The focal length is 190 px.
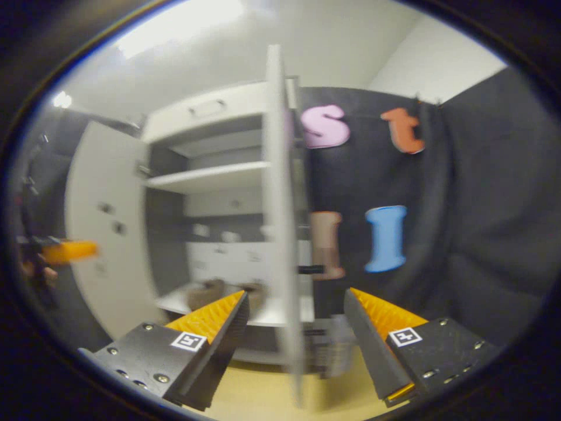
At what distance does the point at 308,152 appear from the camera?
0.708 m

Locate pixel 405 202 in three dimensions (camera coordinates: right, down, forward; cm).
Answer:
(51.0, -4.3, 64.9)

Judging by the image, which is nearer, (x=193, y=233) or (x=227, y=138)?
(x=227, y=138)

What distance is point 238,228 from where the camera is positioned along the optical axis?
721 millimetres

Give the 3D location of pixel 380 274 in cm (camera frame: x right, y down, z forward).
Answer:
(40.4, 29.7, 65.3)

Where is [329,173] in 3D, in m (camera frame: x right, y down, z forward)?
(0.189, -0.161, 0.697)

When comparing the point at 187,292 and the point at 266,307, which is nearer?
the point at 187,292

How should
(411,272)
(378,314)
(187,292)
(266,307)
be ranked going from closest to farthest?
(378,314) < (187,292) < (266,307) < (411,272)

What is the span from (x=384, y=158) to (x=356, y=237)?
394mm

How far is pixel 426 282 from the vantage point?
619 millimetres

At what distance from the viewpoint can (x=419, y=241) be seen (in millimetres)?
633

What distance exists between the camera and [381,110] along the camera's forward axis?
0.689 m

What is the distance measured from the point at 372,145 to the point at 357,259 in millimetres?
536

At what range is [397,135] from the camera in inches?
26.34

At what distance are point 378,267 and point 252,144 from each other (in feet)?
2.417

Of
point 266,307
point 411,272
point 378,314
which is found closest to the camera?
point 378,314

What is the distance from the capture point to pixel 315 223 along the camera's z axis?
69.8 centimetres

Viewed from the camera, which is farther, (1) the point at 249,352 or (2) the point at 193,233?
(2) the point at 193,233

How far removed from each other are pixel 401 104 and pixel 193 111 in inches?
37.54

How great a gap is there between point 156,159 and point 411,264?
1.111 meters

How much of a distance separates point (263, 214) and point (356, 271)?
448 millimetres

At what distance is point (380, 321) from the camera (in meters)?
0.080

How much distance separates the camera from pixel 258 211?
2.344ft
